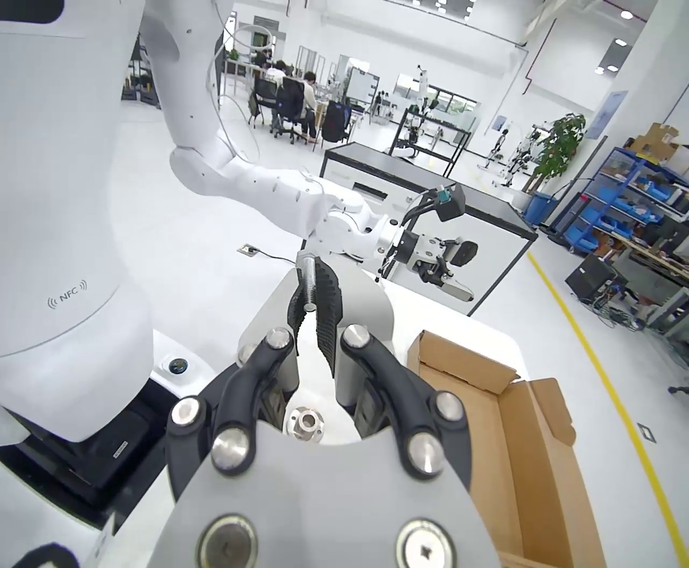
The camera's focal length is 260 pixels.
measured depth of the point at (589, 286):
267.9 centimetres.
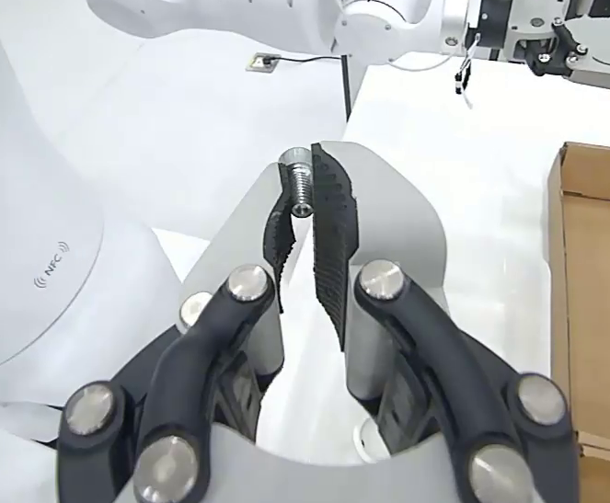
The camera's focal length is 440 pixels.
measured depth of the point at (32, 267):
34.8 centimetres.
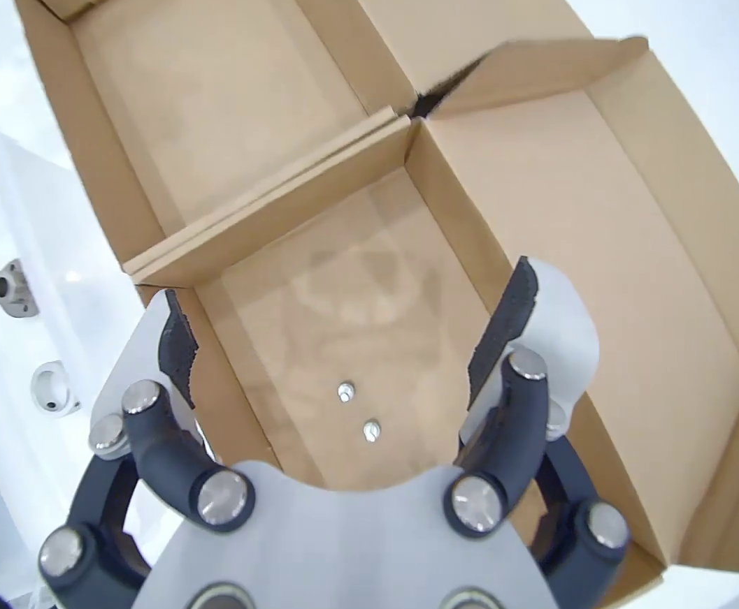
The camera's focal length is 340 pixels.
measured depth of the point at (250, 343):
27.2 centimetres.
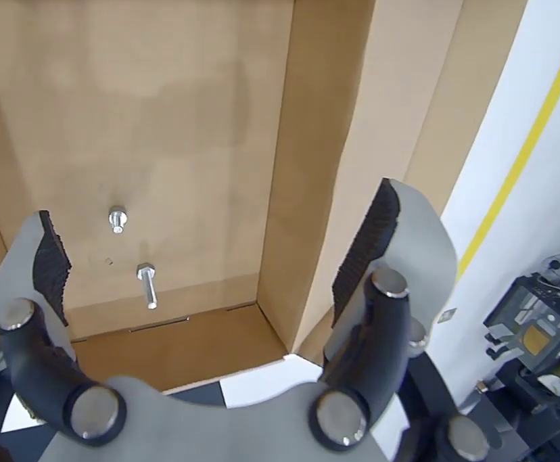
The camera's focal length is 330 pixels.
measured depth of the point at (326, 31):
17.5 centimetres.
